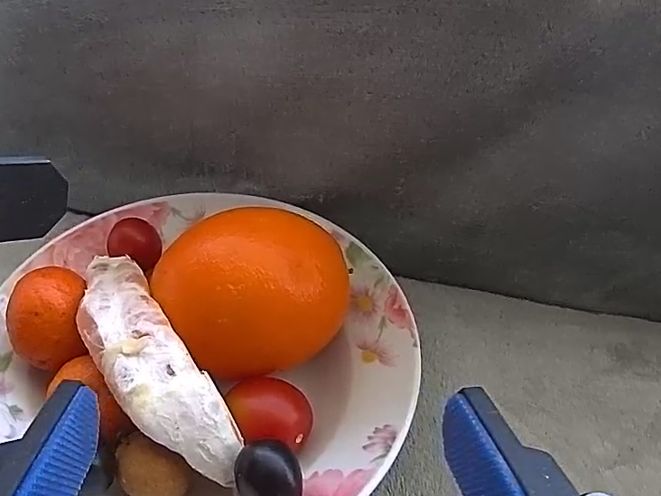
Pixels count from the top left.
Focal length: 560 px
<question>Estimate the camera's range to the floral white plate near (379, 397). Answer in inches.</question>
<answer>Maybe 7.4 inches.</answer>
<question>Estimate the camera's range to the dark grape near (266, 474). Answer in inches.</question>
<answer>Maybe 6.2 inches.</answer>
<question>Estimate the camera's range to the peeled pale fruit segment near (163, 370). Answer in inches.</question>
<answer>Maybe 6.6 inches.</answer>
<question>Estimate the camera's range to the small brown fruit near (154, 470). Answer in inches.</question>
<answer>Maybe 6.6 inches.</answer>
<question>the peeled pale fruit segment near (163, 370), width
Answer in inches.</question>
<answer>About 1.1 inches across.</answer>
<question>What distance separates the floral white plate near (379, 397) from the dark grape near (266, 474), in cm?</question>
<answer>Around 5.3 centimeters.</answer>
